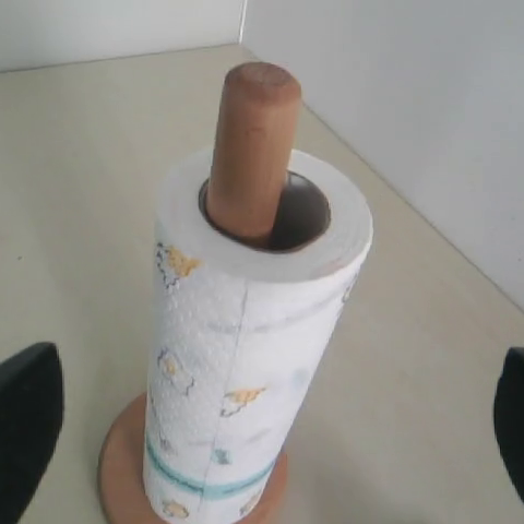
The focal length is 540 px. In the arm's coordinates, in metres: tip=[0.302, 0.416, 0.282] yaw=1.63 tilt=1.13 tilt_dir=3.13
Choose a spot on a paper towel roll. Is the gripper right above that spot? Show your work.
Paper towel roll: at (248, 316)
Spot straight below the gripper: below the picture
Gap right in the picture ≈ -0.006 m
Gap up in the picture ≈ 0.045 m
Picture right, in the arm's axes = (cos(yaw), sin(yaw)) = (cos(1.63), sin(1.63)) = (-0.059, 0.998)
Picture up, in the arm's axes = (-sin(yaw), cos(yaw)) = (-0.998, -0.059)
Move = gap right · picture right + gap up · picture up = -0.006 · (-0.059, 0.998) + 0.045 · (-0.998, -0.059) = (-0.045, -0.009) m
Goal = tip + move = (0.302, 0.416) + (-0.045, -0.009) = (0.257, 0.407) m
Distance to move = √((-0.045)² + (-0.009)²) = 0.046 m
Lined up (within 0.02 m)? 0.046 ≥ 0.02, so no
